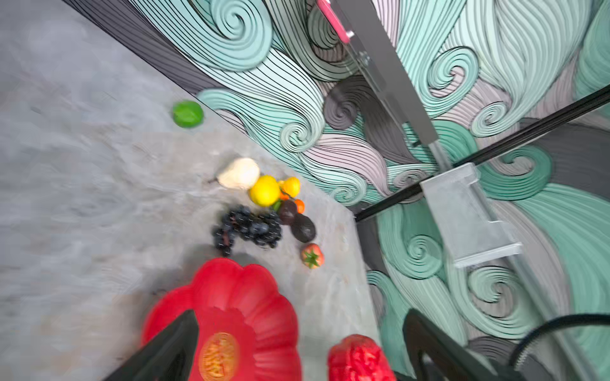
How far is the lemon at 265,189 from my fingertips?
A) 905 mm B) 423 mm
B)
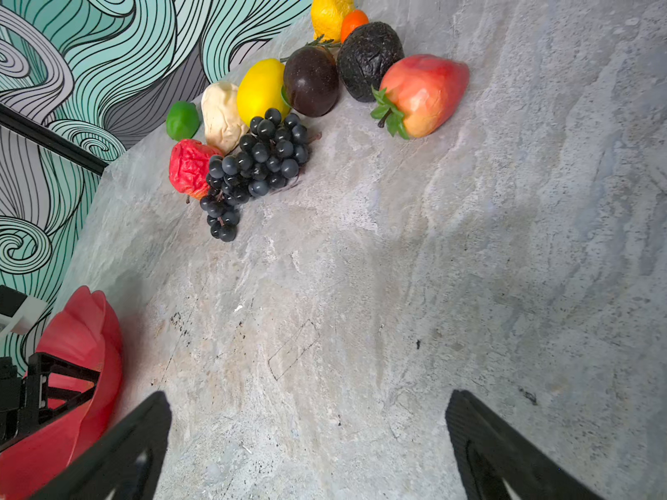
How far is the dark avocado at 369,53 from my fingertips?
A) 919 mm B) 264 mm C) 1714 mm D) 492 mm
B)
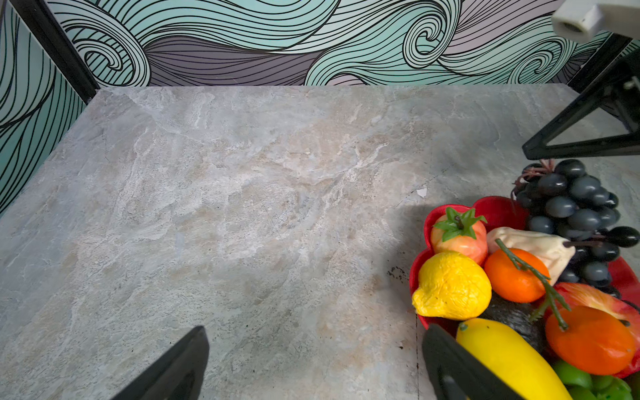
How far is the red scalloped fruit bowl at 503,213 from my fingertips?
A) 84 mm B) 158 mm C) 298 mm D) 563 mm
C)
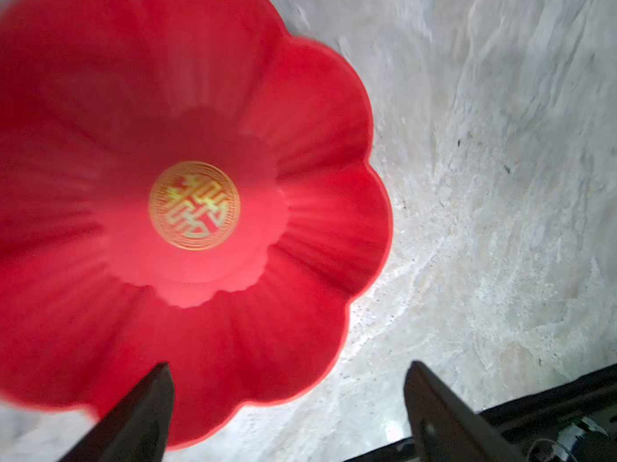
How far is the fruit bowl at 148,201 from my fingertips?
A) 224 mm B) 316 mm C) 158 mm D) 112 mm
C)
